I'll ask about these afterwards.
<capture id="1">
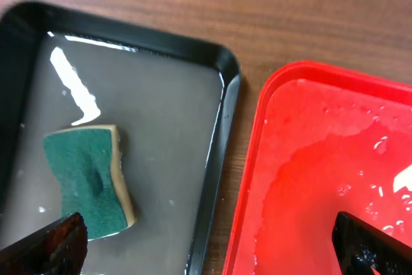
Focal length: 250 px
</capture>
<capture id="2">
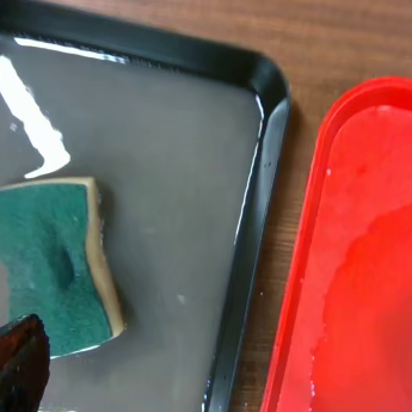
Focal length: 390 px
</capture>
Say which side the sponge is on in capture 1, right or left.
left
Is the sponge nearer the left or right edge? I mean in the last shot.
left
